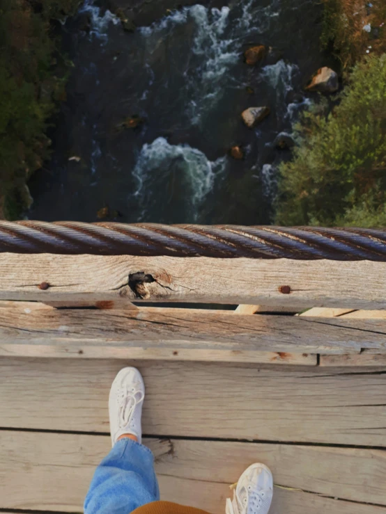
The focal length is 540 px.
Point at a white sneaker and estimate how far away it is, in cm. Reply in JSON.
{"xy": [126, 404], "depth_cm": 158.4}
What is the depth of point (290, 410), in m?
1.665
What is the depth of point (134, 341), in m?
1.361
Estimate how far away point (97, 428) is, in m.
1.695
